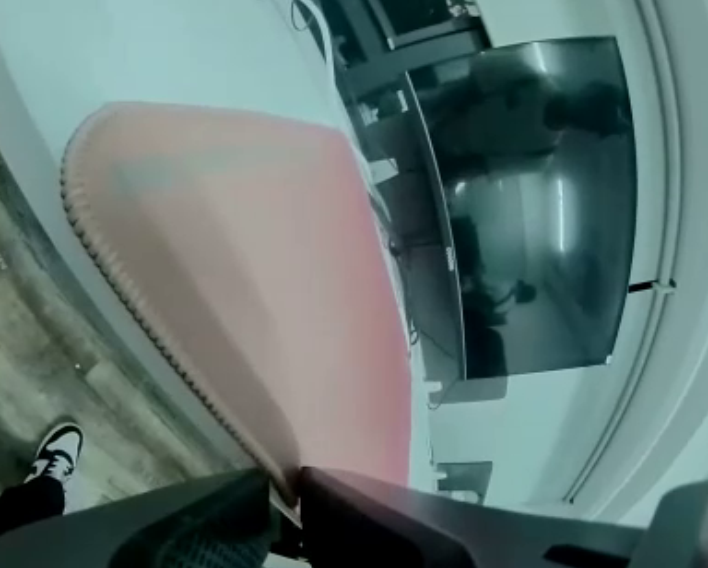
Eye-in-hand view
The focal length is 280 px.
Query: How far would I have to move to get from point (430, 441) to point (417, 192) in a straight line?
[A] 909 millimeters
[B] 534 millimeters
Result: A
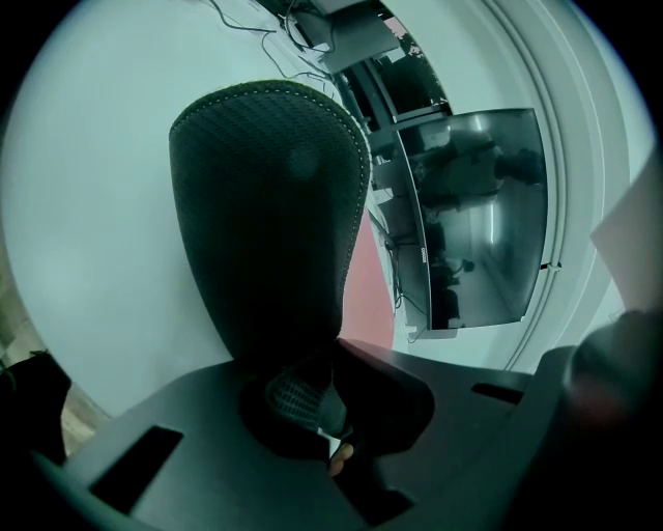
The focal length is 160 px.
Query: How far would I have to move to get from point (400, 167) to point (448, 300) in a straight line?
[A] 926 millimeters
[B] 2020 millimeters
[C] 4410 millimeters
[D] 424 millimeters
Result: D
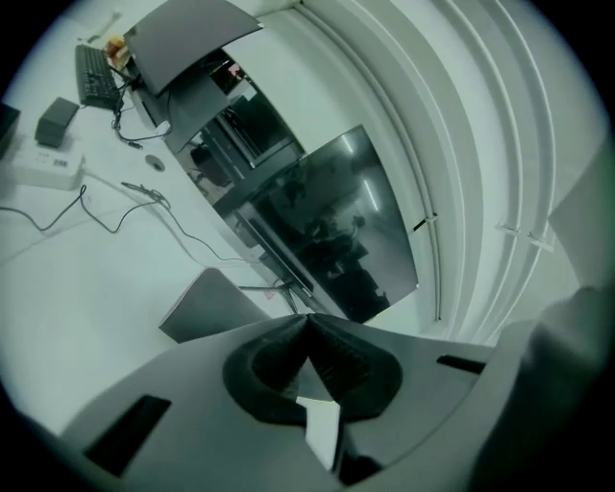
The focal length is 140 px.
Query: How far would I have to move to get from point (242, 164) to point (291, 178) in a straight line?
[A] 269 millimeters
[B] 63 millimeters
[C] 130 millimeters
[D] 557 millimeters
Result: D
